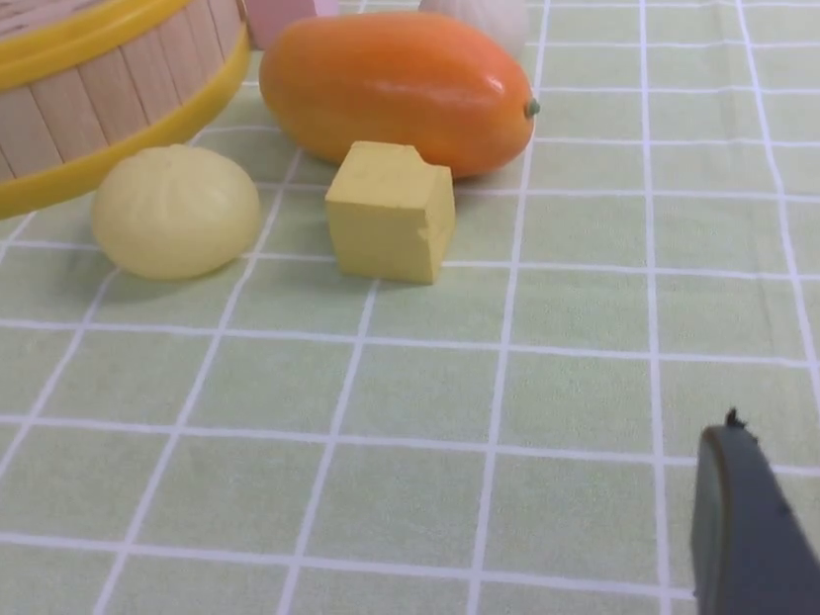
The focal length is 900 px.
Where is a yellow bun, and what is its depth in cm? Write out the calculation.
Position in the image: (177, 196)
Endpoints: (92, 223), (258, 201)
Size in the image = sqrt((258 - 92)^2 + (223 - 201)^2) = 167 px
Actual size: about 5.6 cm
Depth = focal length * actual size / size in the image = 900 * 5.6 / 167 = 30.2 cm
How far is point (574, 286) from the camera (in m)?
0.304
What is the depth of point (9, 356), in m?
0.308
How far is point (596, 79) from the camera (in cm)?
38.9
